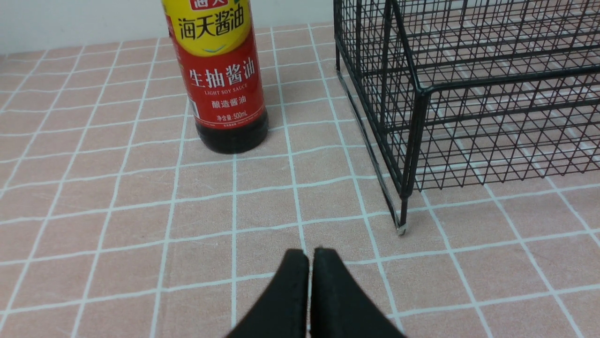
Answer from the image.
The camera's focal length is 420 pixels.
The camera sees point 54,58 at a depth of 21.2 inches.
In this image, the depth of point 139,219 is roughly 13.1 inches.
The distance from the camera to point 168,310 comes out to 10.8 inches.
Between point 347,221 and point 547,73, the more distant from the lens is point 347,221.
Compared with point 149,258, point 33,58 is farther from the lens by 9.2 inches.
The segment joining point 33,58 and point 139,219 has a length of 13.7 inches.
